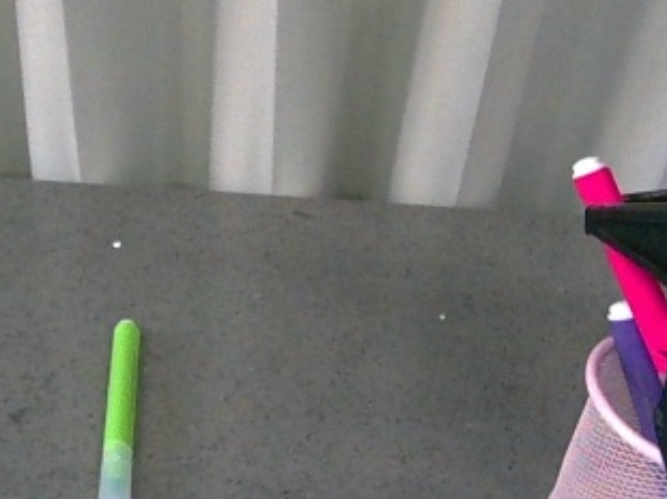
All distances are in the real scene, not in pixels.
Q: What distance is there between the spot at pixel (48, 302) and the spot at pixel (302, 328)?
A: 0.163 metres.
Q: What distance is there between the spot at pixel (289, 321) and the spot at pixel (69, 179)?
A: 0.234 metres.
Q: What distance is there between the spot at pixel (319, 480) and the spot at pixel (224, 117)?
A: 0.303 metres.
